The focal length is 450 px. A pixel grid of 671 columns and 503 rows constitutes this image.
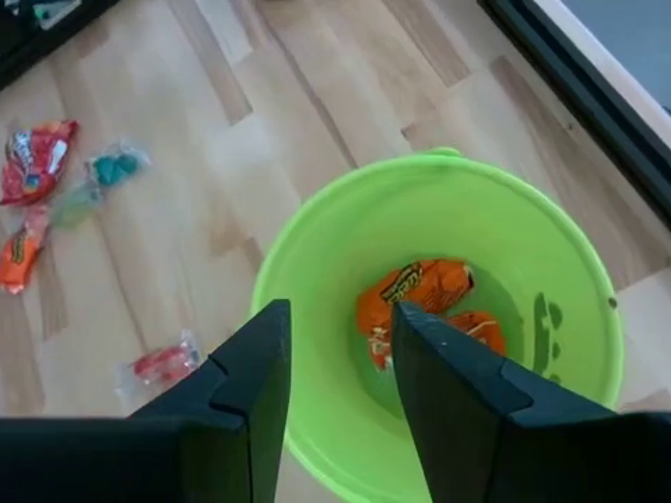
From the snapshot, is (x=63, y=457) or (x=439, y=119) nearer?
(x=63, y=457)

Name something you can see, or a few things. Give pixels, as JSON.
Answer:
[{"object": "green cup", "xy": [438, 302]}]

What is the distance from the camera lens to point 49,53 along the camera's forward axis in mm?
450

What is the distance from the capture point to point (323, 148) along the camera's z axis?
1.127ft

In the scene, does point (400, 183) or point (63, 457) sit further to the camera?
point (400, 183)

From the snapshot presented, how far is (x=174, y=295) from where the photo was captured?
1.145 feet

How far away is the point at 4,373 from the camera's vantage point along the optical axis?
375 mm

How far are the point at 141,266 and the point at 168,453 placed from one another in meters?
0.36

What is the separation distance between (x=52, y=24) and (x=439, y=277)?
445mm

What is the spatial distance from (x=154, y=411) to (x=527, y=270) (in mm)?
216

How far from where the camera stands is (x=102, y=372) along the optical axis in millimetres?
350

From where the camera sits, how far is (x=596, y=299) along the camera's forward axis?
0.573 feet

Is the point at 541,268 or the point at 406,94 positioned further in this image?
the point at 406,94

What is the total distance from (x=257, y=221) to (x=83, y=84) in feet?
0.82

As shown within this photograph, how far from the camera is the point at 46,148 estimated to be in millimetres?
393

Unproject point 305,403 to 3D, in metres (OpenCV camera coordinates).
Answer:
(-0.015, 0.073, 0.218)

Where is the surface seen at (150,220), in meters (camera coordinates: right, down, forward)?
(-0.155, -0.026, 0.371)

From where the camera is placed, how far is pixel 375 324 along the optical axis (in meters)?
0.28
